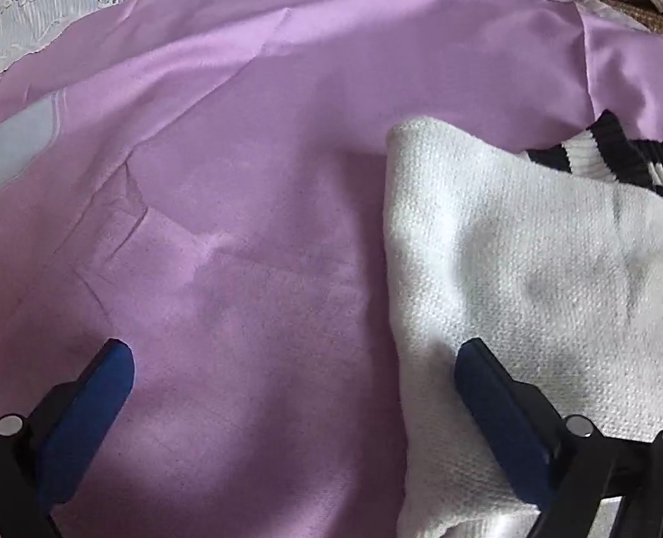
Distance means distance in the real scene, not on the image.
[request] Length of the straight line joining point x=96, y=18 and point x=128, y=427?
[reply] 50.8 cm
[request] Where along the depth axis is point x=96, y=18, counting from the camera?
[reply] 36.0 cm
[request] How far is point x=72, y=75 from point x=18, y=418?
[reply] 36.0 cm
